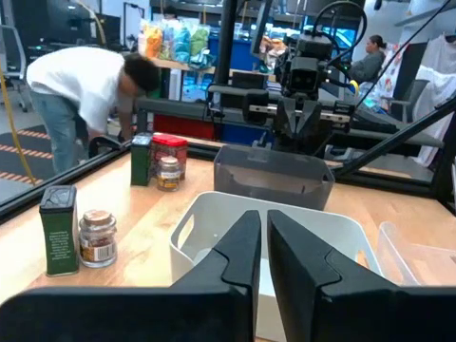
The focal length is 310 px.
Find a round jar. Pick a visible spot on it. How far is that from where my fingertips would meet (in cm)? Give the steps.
Where the fingertips would meet: at (260, 227), depth ≈ 11.0 cm
Round jar: at (97, 223), depth ≈ 33.6 cm
Forward = object depth - fingertip depth = 33.6 - 11.0 = 22.6 cm
Right of the fingertips ≈ -15.7 cm
Down from the fingertips ≈ 3.5 cm
Distance = √(forward² + right² + down²) = √(22.6² + (-15.7)² + 3.5²) = 27.7 cm
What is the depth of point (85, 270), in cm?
34.3
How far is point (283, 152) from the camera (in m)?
0.600
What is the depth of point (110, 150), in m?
0.686
